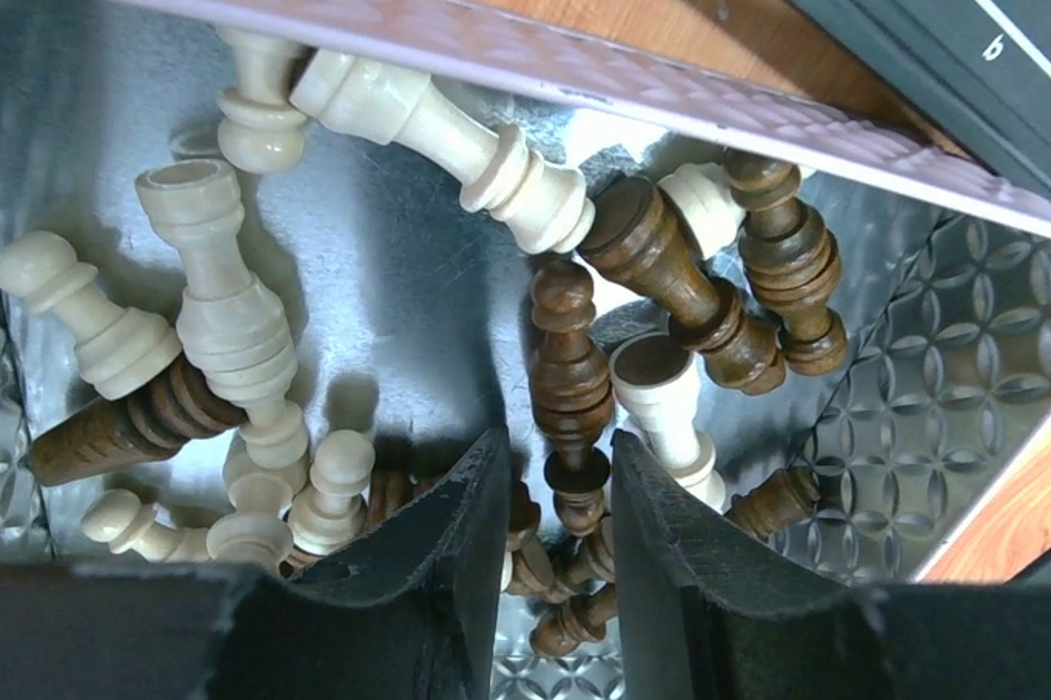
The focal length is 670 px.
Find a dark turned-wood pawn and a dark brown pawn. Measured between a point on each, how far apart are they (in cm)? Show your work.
Dark turned-wood pawn: at (788, 249), depth ≈ 11.1 cm
Dark brown pawn: at (125, 432), depth ≈ 11.6 cm
Offset in the image plane ≈ 11.8 cm
Depth offset = 11.6 - 11.1 = 0.5 cm
Distance = √(offset in the image plane² + depth offset²) = √(11.8² + 0.5²) = 11.8 cm
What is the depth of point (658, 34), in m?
0.111
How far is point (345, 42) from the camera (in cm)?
6.1
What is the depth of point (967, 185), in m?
0.089
